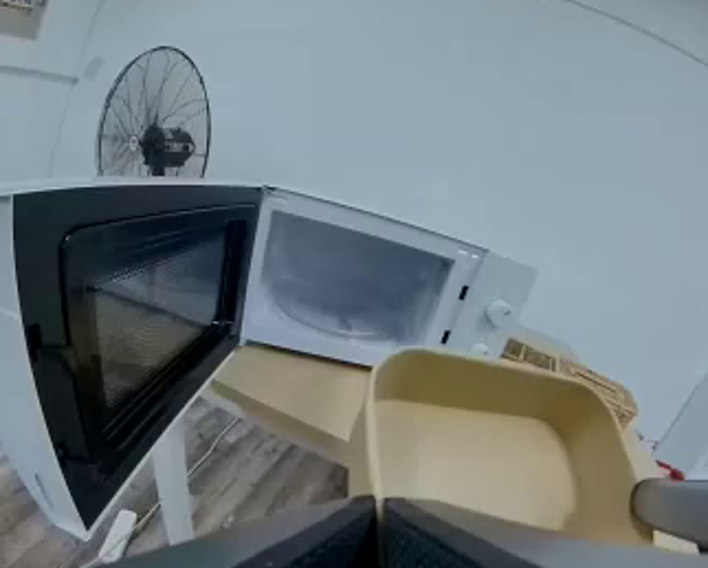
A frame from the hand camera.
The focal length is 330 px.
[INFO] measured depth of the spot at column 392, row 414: 0.16 m.
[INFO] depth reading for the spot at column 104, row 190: 0.18 m.
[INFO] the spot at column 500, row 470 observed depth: 0.15 m.
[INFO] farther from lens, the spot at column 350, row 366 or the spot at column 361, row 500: The spot at column 350, row 366.
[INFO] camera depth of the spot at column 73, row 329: 0.17 m.
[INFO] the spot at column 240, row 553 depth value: 0.06 m.
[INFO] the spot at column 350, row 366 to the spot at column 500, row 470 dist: 0.40 m.
